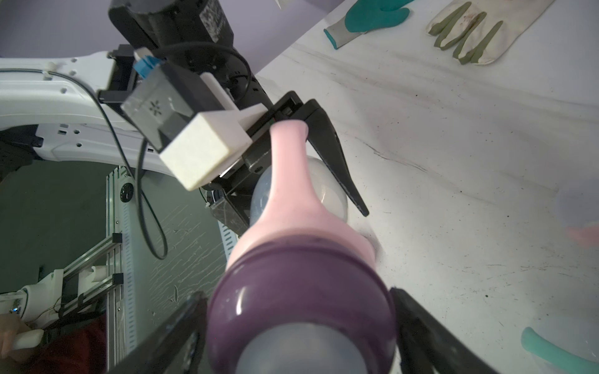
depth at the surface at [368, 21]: 0.48 m
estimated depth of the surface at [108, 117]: 0.22 m
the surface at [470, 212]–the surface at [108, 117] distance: 0.50 m
